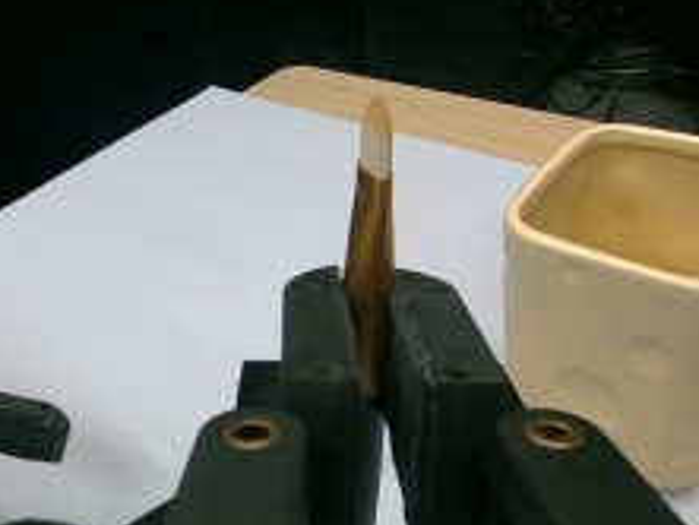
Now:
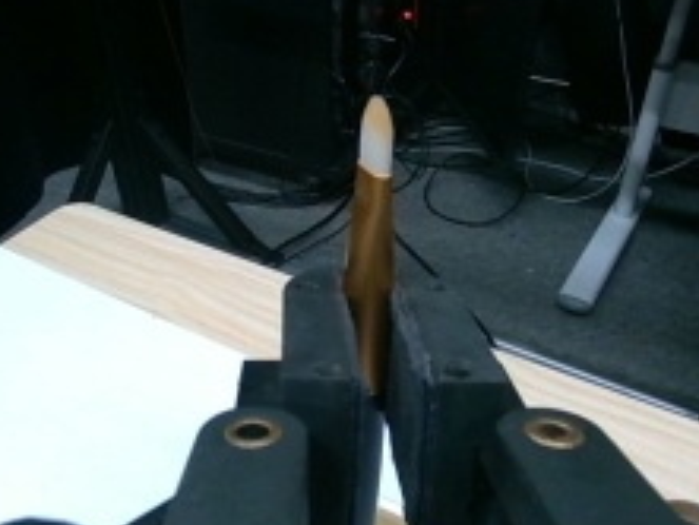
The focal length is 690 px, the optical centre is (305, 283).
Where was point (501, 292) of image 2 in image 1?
hidden
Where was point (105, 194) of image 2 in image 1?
hidden
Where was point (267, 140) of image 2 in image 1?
[441, 67]
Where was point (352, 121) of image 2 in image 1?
[529, 44]
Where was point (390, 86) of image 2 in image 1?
[570, 7]
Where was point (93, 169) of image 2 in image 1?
hidden
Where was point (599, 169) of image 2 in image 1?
out of view
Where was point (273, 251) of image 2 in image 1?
hidden
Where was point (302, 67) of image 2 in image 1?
out of view
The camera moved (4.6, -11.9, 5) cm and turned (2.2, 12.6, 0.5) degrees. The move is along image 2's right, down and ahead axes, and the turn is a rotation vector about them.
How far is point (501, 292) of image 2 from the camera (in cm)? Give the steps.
Same point in image 1: hidden, so can't triangulate
Estimated depth ≈ 145.8 cm
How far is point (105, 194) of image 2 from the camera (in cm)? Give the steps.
Same point in image 1: hidden, so can't triangulate
Estimated depth ≈ 181.8 cm
